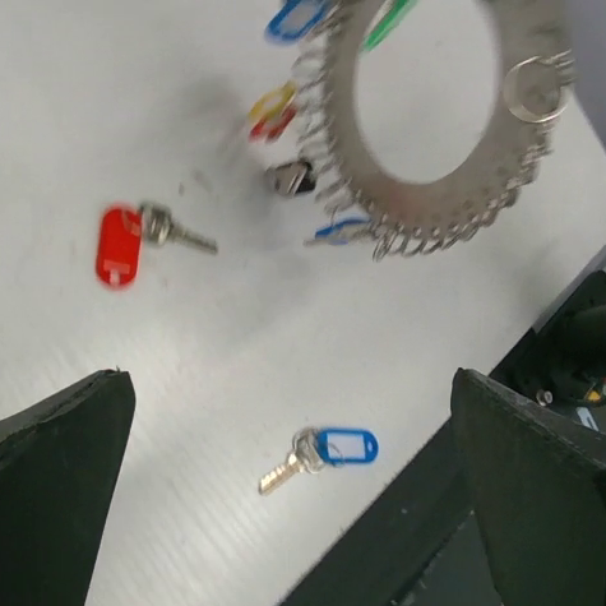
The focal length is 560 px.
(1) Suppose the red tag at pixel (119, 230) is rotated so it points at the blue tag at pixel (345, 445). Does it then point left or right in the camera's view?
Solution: right
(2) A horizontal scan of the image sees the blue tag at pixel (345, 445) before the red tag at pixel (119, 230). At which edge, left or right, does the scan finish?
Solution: left
